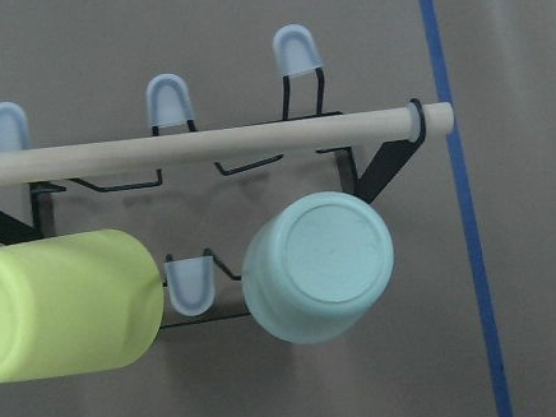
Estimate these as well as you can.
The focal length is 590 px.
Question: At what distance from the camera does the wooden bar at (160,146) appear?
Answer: Its depth is about 24.7 cm.

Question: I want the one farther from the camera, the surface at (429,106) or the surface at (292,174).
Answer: I'd go with the surface at (292,174).

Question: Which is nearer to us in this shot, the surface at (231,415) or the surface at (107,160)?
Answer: The surface at (107,160) is nearer the lens.

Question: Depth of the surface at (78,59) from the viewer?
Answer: 44.5 cm or so.

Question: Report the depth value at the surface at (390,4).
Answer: That's 46.2 cm.

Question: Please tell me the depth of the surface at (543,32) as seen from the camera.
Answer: Roughly 46.1 cm from the viewpoint.

